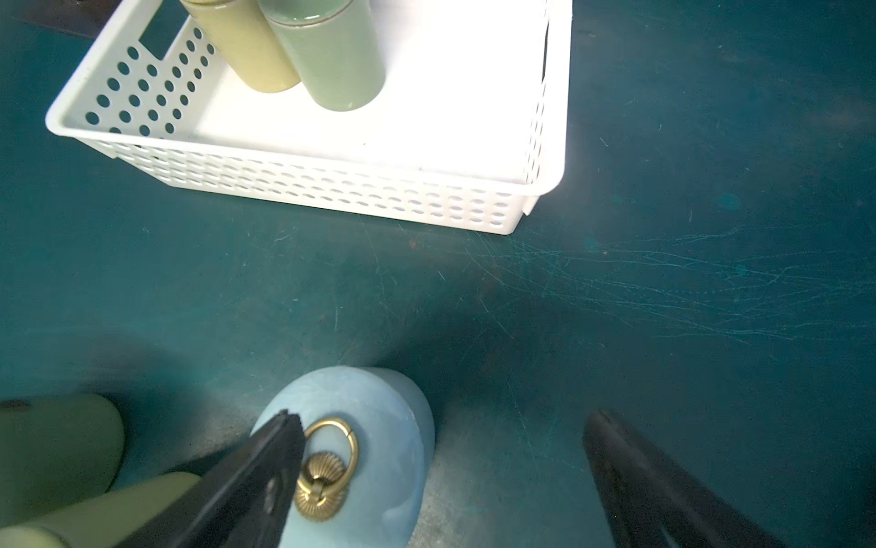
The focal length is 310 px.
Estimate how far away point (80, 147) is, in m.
0.305
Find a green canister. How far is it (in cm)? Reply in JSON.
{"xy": [324, 31], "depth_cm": 22.6}
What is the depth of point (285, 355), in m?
0.236
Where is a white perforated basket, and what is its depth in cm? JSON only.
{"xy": [448, 153], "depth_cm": 28.5}
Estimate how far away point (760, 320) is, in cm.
22.9
